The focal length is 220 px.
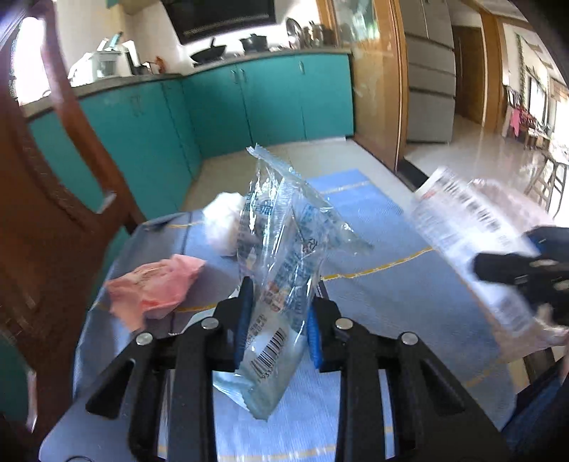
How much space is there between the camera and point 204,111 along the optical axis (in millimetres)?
1406

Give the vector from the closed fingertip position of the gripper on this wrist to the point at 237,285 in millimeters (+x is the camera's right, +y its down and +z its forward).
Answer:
(-41, 27, 101)

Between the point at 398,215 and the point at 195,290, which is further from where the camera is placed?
the point at 398,215

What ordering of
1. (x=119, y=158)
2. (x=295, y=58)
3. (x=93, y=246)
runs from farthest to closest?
(x=295, y=58), (x=119, y=158), (x=93, y=246)

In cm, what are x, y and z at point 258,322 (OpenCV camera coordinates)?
(-0.8, 4.5, 9.8)

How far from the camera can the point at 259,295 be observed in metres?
0.107

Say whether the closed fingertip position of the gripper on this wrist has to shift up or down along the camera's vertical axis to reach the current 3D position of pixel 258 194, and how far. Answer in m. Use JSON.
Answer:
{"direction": "up", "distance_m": 0.057}

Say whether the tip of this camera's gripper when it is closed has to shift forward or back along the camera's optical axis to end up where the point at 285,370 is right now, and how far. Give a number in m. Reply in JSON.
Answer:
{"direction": "back", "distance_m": 0.042}

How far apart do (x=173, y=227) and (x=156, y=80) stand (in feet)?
3.554

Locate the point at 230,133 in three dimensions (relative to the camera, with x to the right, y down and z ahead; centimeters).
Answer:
(-34.6, -73.6, 155.5)

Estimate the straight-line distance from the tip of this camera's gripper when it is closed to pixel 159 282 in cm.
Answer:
12.2

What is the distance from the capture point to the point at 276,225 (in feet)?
0.397

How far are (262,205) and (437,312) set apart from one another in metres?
0.188

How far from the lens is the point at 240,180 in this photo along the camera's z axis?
1.350 meters

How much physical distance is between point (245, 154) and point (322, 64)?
0.949 m

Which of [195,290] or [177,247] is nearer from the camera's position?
[195,290]

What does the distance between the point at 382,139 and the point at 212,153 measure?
128.1 cm

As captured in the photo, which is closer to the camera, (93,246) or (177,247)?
(93,246)

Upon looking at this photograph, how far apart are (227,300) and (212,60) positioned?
6.180 ft

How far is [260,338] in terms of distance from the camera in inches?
3.70

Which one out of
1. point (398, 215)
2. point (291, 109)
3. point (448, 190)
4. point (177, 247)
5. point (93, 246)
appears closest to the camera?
point (448, 190)

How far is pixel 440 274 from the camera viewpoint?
182 millimetres

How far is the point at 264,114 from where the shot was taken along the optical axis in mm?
1492

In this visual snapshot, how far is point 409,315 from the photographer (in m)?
0.163

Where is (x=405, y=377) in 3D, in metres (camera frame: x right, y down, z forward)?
(0.041, 0.047, 0.047)

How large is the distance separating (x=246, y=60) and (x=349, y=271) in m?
1.606

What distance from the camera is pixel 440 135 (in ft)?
4.874
